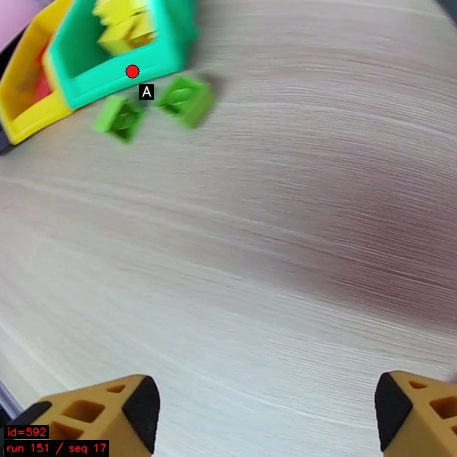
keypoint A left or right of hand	left
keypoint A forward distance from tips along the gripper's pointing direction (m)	0.18
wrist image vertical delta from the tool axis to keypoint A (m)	0.11 up
